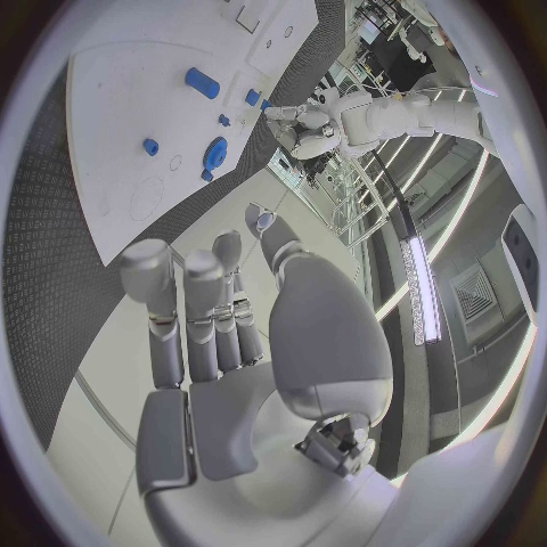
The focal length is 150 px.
> Pick the farther one: point [217, 106] or point [145, 164].
A: point [217, 106]
B: point [145, 164]
A
> Point [376, 258] vs point [170, 124]: is the first one nearer the camera?
A: No
B: Yes
A
> Could you estimate how far point [342, 260] is from the camera?
A: 1287 millimeters
B: 513 millimeters
C: 813 millimeters
D: 324 millimeters
A
